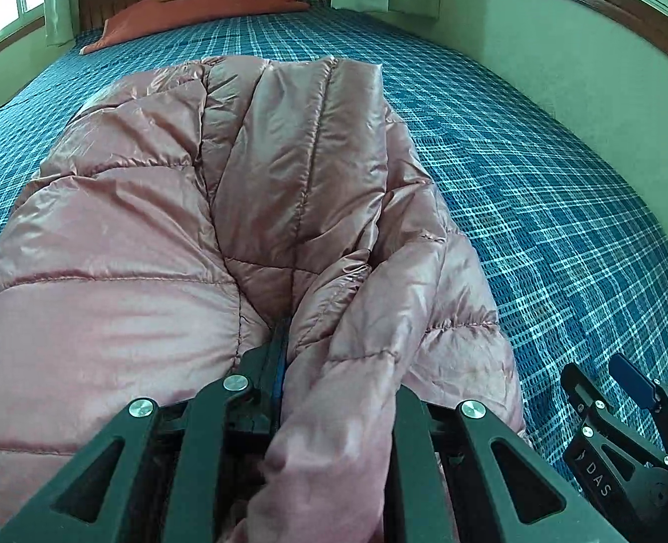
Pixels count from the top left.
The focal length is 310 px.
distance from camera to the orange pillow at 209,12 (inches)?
roughly 32.5 in
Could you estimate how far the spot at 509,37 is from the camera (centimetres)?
roughly 50.7 cm
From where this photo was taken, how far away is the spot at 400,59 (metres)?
roughly 0.521 m
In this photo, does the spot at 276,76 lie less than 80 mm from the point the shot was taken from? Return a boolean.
false
